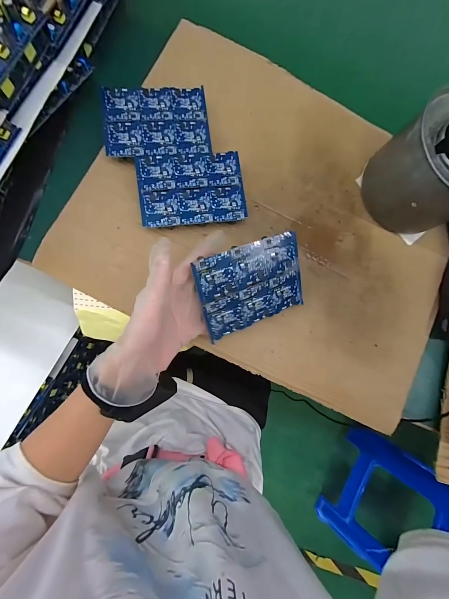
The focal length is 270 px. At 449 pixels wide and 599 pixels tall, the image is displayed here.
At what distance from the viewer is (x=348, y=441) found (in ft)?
3.53

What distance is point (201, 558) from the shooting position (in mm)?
230

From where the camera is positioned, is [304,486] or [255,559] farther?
[304,486]

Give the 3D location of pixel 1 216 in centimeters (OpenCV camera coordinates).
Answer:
(-27.7, -10.4, 33.3)

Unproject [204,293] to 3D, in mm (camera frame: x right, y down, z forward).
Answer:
(-21, -7, 285)

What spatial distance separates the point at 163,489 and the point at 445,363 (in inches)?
16.21

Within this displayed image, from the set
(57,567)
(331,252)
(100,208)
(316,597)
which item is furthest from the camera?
(331,252)

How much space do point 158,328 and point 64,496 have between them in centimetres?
21.2

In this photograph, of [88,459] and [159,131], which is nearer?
[88,459]

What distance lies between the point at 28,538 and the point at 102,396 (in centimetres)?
12.6

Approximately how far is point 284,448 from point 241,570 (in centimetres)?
97.1

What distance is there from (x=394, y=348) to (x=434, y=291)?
0.354ft

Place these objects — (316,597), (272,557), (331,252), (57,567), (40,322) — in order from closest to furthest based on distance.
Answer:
1. (57,567)
2. (316,597)
3. (272,557)
4. (331,252)
5. (40,322)

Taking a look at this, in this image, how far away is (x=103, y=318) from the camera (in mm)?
352

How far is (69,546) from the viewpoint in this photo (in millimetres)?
214

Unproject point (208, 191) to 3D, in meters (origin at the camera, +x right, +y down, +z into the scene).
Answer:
(-0.021, -0.142, 0.350)

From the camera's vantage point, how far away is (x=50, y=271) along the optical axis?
13.04 inches

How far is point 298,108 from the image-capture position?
39.4 centimetres

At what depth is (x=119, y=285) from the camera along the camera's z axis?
34.5 cm

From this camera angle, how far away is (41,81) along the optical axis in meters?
0.32

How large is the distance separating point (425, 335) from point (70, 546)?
1.535 ft

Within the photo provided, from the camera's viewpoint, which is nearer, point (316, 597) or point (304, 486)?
point (316, 597)

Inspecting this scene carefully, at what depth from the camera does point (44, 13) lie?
28.2 cm
